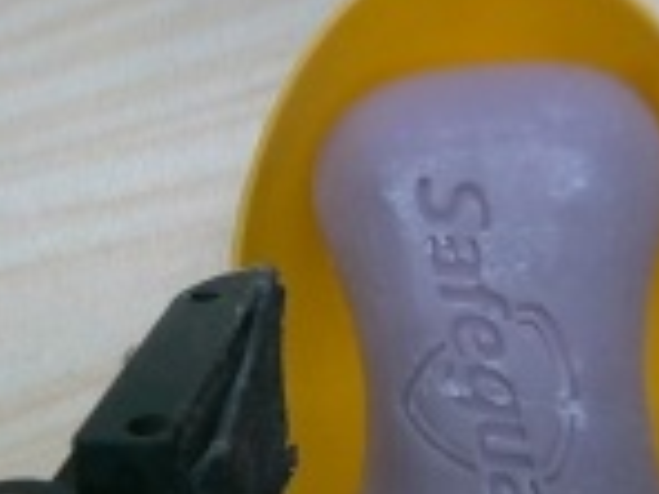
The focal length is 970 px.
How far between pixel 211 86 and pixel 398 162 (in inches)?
3.16

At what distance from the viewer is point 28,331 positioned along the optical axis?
0.629 ft

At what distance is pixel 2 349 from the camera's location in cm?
19.2

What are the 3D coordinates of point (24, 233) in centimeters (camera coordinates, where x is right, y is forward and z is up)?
(-5.8, 19.4, 0.2)

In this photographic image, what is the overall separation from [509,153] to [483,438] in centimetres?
3.6

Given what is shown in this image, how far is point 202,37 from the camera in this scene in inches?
7.59

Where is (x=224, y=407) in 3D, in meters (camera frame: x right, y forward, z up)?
(-0.009, 0.084, -0.014)

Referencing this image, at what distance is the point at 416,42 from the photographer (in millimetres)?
138

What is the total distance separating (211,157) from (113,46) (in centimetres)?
3.0

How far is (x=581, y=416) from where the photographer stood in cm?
9.9

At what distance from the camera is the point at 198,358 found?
8.5 centimetres

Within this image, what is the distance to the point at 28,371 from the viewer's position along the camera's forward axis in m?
0.19

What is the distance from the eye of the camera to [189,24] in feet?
0.63

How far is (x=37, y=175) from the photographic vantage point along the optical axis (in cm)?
19.5

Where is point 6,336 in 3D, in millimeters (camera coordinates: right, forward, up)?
(-61, 192, -17)

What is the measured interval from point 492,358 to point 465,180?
0.083 ft
